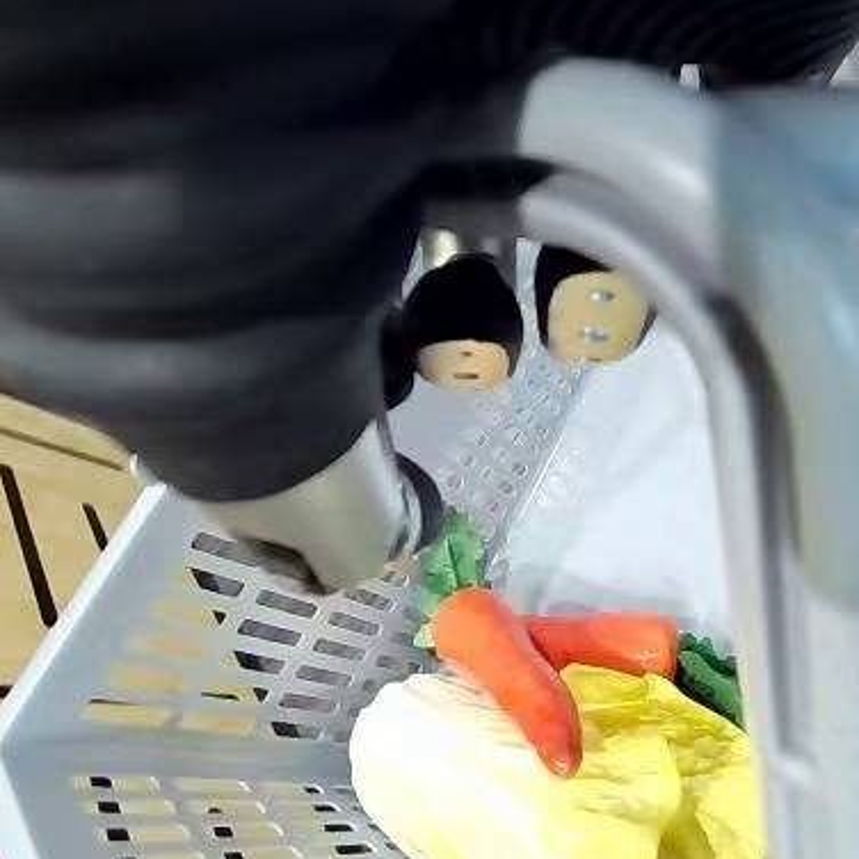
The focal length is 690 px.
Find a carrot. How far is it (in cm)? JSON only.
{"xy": [503, 647], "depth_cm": 30.6}
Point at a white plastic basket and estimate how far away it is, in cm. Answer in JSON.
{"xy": [197, 681], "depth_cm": 30.3}
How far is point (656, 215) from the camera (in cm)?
5.8
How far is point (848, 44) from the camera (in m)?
0.073
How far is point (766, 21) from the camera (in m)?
0.066
